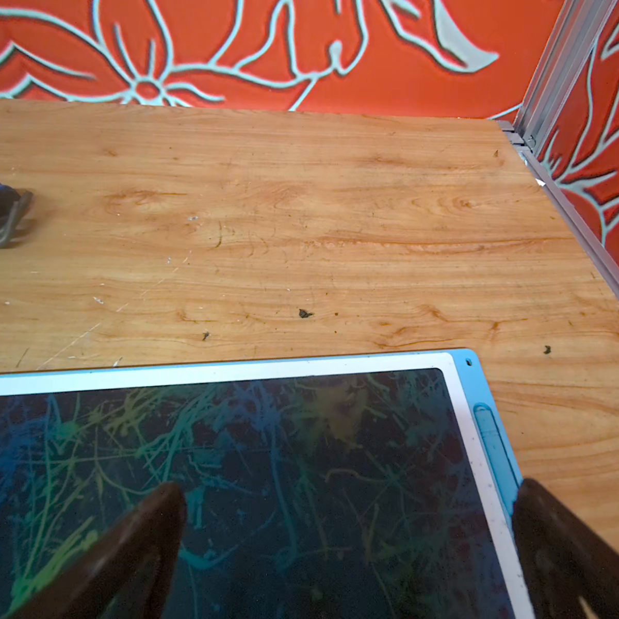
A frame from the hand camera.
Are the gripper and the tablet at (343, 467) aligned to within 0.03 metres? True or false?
false
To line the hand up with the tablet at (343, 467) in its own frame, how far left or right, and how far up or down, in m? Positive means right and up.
-0.004, -0.050
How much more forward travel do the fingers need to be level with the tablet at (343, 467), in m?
0.052
